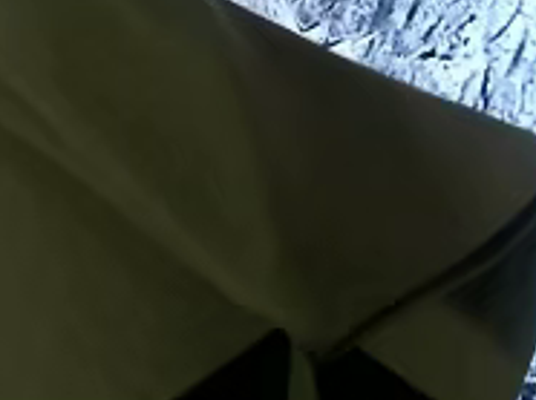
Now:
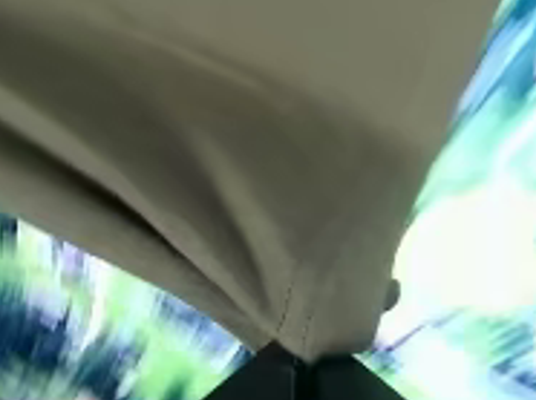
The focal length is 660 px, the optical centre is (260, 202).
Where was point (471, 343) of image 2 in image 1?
out of view
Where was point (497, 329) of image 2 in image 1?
out of view
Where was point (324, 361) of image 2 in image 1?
on the gripper
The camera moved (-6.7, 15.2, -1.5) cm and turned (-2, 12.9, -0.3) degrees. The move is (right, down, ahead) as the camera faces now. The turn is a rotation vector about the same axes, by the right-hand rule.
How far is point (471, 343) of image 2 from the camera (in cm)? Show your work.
Match in image 1: out of view, so can't triangulate
Estimated depth ≈ 32.2 cm
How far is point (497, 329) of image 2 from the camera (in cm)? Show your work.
Match in image 1: out of view, so can't triangulate
Estimated depth ≈ 31.7 cm
